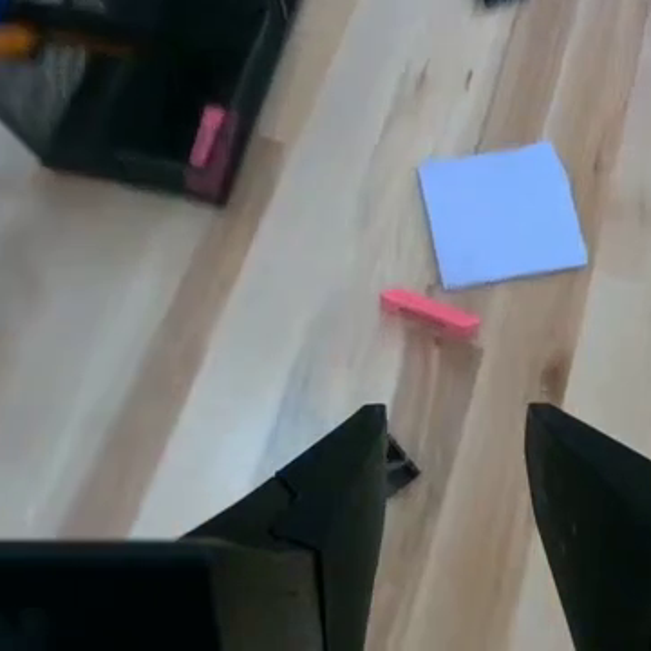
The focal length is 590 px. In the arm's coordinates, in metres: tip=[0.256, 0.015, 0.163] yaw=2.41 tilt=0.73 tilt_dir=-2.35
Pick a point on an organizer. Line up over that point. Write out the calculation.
Organizer: pixel (107, 111)
Spot straight below the gripper: (414, 510)
Gap right in the image ≈ -0.165 m
Gap up in the image ≈ 0.202 m
Image right, in the arm's axes = (cos(yaw), sin(yaw)) = (cos(2.41), sin(2.41)) = (-0.744, 0.668)
Image up, in the arm's axes = (-sin(yaw), cos(yaw)) = (-0.668, -0.744)
Move = gap right · image right + gap up · image up = -0.165 · (-0.744, 0.668) + 0.202 · (-0.668, -0.744) = (-0.012, -0.261) m
New position = tip + move = (0.256, 0.015) + (-0.012, -0.261) = (0.244, -0.246) m
Distance to move = √((-0.012)² + (-0.261)²) = 0.261 m
Lined up before moving (within 0.02 m)? 0.261 ≥ 0.02, so no
